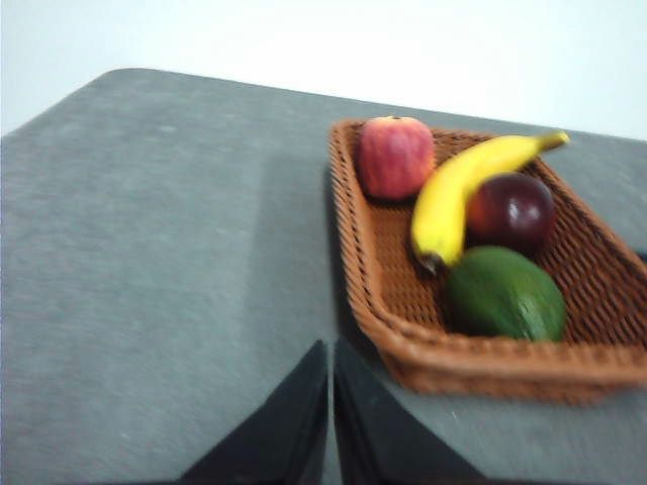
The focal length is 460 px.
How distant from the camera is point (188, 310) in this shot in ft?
0.95

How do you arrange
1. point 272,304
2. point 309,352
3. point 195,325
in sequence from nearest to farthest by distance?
point 309,352 → point 195,325 → point 272,304

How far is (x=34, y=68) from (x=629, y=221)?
818mm

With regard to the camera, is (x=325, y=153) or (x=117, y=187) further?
(x=325, y=153)

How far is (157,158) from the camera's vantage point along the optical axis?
0.46 metres

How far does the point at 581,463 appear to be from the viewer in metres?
0.24

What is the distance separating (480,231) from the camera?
351mm

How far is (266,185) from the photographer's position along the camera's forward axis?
44.3 cm

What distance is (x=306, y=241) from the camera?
37.2 centimetres

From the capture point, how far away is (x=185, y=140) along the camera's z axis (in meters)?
0.50

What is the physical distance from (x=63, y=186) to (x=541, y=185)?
0.39 m

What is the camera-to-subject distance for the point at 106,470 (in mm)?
204

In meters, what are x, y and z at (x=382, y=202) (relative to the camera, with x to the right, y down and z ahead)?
(0.046, -0.036, 0.410)

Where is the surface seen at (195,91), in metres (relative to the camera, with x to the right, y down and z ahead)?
(-0.187, -0.210, 0.637)

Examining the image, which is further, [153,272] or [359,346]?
[153,272]

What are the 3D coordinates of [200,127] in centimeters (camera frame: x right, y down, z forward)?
(-15.1, -13.4, 53.4)

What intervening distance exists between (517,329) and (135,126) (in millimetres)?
449

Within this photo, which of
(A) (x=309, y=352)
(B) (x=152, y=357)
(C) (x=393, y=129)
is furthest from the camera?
(C) (x=393, y=129)

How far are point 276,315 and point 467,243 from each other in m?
0.17

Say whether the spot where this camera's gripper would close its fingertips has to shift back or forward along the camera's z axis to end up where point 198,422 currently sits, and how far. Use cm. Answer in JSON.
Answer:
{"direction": "forward", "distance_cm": 10.5}

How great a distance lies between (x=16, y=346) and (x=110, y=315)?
0.05m

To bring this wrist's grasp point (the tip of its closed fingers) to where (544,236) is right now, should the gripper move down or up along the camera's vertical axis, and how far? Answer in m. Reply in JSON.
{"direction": "up", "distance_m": 0.034}

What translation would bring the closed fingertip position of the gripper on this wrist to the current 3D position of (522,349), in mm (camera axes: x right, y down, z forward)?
(89, 20, 94)

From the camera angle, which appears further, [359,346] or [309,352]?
[359,346]

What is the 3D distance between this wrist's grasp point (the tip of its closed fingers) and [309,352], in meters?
0.01

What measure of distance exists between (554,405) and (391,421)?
0.770ft

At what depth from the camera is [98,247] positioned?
329 mm
